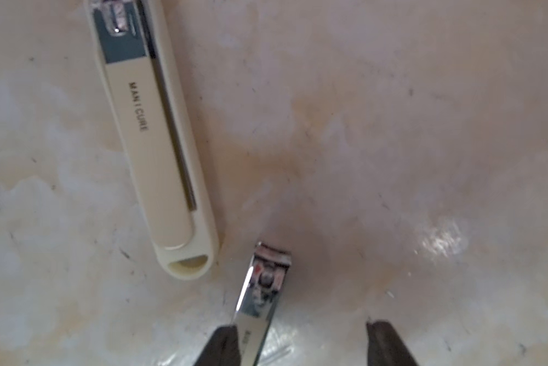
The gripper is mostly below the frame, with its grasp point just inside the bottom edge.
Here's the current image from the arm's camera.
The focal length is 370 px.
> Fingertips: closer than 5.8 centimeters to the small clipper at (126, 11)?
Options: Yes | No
No
